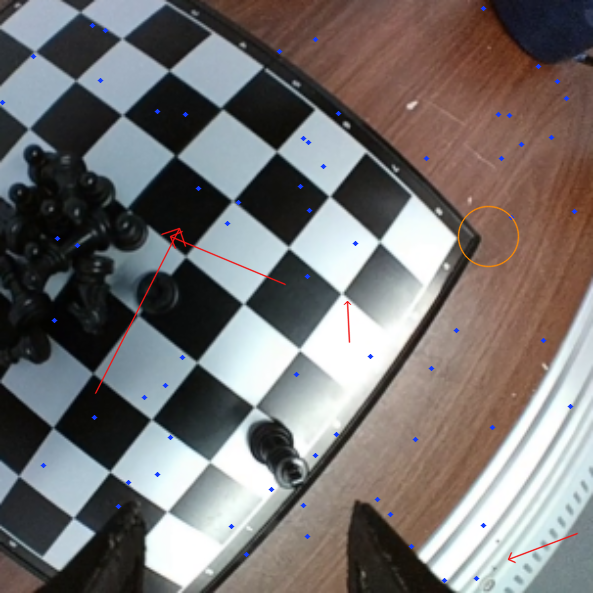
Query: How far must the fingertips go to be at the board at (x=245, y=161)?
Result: 14.5 cm
